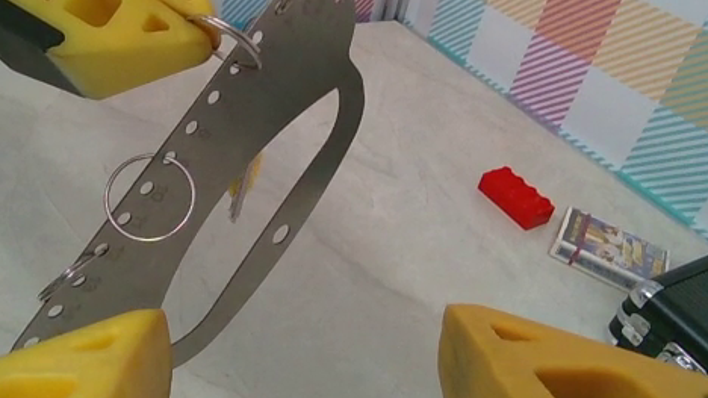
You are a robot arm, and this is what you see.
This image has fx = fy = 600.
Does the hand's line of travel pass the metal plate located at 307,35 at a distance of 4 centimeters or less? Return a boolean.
true

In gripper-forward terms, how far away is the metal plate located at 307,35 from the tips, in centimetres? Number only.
10.4

